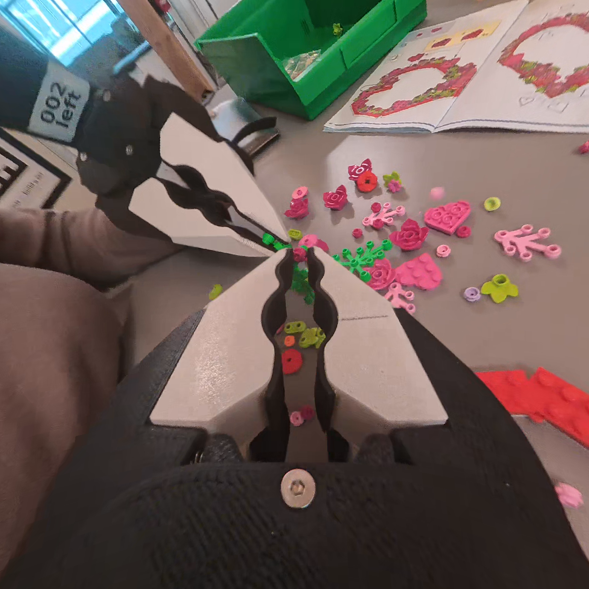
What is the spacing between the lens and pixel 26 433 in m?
0.184

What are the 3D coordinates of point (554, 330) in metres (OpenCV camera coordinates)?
(0.117, 0.015, 0.134)

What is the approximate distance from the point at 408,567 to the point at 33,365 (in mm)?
251

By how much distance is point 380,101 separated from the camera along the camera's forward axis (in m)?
0.291

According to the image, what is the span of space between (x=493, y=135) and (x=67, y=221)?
427 millimetres

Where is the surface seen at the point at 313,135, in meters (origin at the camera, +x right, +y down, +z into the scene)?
(0.022, -0.181, 0.331)

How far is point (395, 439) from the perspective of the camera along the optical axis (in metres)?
0.063

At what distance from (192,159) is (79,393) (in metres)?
0.176

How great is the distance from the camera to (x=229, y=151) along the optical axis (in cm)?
15.6

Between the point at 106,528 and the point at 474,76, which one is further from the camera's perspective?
the point at 474,76

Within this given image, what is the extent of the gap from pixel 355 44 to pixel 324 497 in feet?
1.293

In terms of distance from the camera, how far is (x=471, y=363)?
14.5cm

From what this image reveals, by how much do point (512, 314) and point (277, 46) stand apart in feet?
1.933

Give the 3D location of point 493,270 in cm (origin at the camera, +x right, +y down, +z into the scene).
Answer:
(10.8, -1.4, 16.0)

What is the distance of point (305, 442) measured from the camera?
6.57 inches

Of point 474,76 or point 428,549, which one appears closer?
point 428,549

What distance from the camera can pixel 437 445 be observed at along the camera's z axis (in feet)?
0.201

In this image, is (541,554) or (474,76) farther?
(474,76)

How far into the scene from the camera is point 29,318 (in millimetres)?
230

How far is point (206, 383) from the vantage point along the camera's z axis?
0.074 meters
